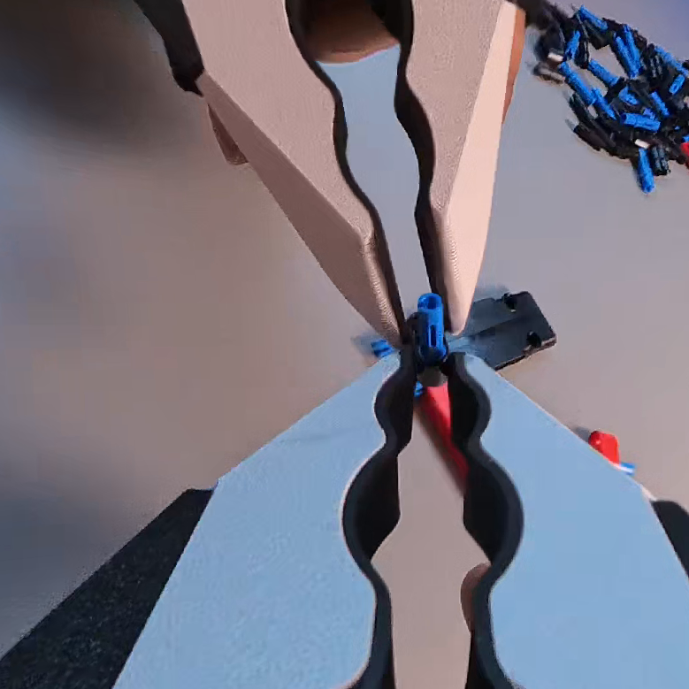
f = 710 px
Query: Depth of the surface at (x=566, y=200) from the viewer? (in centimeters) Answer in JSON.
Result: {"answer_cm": 31.0}
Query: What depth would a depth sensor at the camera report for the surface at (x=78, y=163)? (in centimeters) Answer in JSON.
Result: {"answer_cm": 22.3}
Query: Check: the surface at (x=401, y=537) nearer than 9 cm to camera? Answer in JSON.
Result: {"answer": false}
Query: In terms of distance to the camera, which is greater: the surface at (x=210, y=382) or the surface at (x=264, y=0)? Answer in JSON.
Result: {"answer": "surface at (x=210, y=382)"}
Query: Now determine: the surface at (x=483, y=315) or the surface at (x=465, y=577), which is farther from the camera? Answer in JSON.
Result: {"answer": "surface at (x=483, y=315)"}
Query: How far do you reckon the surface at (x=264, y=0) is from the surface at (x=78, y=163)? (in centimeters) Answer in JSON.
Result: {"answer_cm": 9.8}
